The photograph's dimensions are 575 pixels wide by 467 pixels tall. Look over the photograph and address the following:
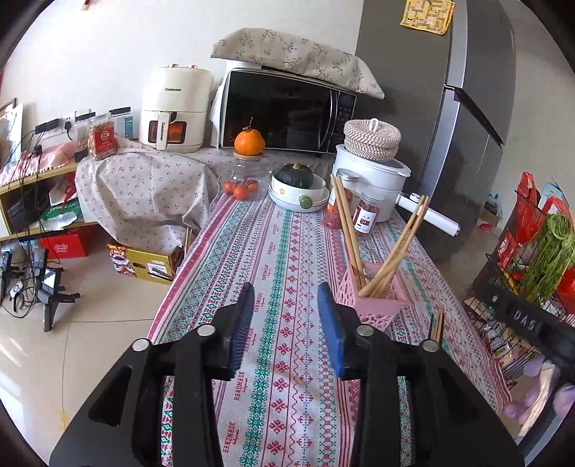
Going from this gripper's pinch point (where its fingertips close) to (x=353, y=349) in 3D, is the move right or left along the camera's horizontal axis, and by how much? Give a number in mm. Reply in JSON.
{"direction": "right", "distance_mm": 22}

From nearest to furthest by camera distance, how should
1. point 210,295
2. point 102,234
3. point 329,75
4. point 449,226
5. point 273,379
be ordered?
1. point 273,379
2. point 210,295
3. point 449,226
4. point 329,75
5. point 102,234

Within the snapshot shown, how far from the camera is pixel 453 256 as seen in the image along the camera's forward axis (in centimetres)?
111.0

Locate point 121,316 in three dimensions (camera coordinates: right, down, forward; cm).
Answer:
(-53.3, 26.2, 52.8)

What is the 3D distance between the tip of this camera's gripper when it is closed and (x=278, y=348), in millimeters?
182

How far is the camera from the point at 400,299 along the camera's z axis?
0.243m

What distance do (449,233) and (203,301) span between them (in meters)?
0.620

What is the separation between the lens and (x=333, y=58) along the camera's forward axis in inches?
20.95

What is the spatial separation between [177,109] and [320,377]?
0.739 metres

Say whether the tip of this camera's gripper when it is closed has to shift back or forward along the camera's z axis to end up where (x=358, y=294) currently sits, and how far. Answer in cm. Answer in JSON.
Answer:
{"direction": "forward", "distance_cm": 12.6}

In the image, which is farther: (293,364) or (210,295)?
(210,295)

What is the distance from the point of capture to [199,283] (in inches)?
13.38

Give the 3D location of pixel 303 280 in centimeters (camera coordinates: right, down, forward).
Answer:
(2.8, 8.1, 39.2)

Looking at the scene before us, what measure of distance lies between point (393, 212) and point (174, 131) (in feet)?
2.550

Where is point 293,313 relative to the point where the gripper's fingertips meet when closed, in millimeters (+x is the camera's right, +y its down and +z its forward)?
(10, 86, 195)

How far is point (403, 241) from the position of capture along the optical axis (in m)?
0.278

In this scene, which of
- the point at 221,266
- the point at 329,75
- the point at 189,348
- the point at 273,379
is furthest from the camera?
the point at 329,75

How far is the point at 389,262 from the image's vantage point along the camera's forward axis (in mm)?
285

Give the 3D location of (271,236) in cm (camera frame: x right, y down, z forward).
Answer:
(-3.4, 0.4, 48.8)

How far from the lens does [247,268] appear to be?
395 millimetres

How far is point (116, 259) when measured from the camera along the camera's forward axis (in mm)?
618

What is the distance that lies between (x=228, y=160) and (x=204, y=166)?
3.17 inches

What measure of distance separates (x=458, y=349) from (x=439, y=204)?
579mm

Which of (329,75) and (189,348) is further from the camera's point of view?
(329,75)

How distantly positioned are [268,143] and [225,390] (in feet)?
2.159

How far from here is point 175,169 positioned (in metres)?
0.585

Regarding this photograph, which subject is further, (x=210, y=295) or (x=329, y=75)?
(x=329, y=75)
